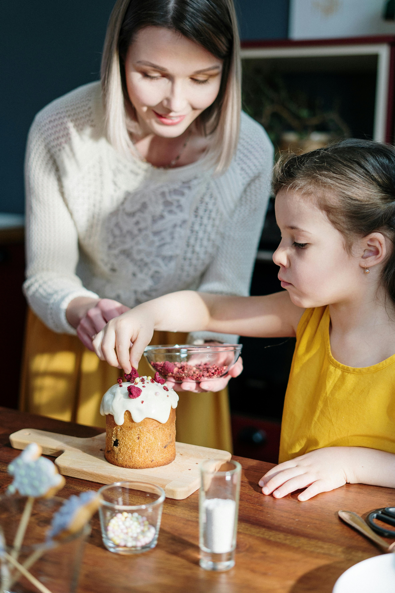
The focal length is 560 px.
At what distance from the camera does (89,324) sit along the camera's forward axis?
4.07 ft

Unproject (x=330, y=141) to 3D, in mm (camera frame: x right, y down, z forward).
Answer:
(644, -752, 2719)

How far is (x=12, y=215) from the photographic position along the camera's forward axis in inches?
117

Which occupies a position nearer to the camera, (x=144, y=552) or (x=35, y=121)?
(x=144, y=552)

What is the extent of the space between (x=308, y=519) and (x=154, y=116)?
0.93 m

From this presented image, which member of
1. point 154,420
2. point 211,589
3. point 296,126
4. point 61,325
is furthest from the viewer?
point 296,126

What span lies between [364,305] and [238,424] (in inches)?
61.4

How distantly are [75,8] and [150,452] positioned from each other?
2.55 m

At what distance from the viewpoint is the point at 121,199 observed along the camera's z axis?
1.52 meters

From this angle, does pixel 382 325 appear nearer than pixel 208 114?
Yes

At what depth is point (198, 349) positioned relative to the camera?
1.15 meters

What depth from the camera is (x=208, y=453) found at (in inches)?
38.4

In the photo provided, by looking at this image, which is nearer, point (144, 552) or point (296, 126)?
point (144, 552)

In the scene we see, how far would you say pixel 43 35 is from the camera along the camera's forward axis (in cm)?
279

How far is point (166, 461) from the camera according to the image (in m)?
0.94

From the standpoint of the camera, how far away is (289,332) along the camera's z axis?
1301mm

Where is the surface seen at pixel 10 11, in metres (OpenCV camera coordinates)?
(-0.91, -1.38, 2.72)

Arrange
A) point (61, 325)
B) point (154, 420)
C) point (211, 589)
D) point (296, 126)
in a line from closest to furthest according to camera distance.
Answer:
point (211, 589) → point (154, 420) → point (61, 325) → point (296, 126)

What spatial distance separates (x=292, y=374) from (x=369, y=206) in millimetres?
387

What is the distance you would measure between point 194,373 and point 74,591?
2.23 ft

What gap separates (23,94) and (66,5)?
18.9 inches

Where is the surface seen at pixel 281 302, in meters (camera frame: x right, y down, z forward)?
(0.19, 0.01, 1.28)

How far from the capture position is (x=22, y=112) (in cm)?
288
